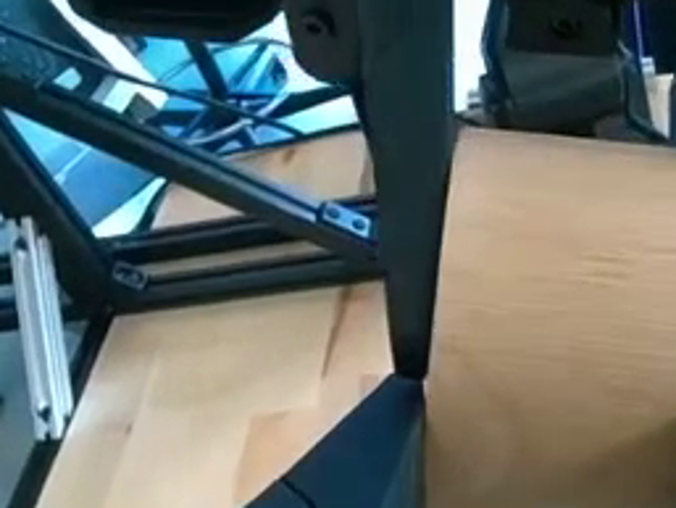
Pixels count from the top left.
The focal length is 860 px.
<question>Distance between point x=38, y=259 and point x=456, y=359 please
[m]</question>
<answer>0.57 metres.</answer>
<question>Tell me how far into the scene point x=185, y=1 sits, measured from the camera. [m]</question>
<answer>0.15 metres.</answer>
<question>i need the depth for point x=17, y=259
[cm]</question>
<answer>63 centimetres.</answer>
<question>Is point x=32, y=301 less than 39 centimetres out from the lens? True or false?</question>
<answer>False.</answer>
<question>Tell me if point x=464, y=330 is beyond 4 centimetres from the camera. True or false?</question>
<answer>True.</answer>
